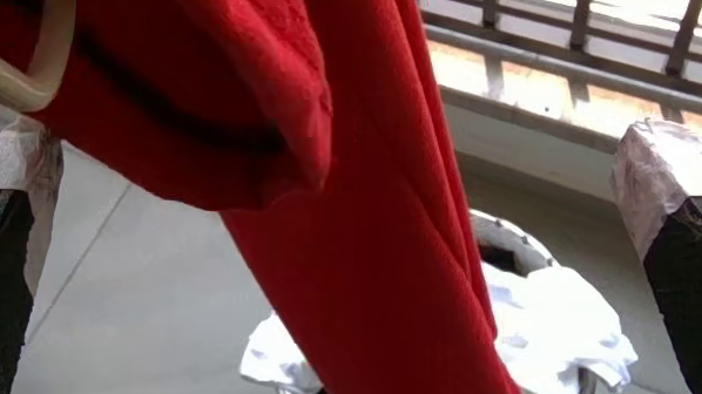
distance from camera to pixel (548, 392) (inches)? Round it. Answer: 33
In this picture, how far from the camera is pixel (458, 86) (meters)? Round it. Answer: 1.19
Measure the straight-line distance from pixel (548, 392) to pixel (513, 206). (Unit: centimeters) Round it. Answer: 54
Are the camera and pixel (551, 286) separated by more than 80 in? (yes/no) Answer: no
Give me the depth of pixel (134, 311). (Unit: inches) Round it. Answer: 56
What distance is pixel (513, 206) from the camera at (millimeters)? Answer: 1350
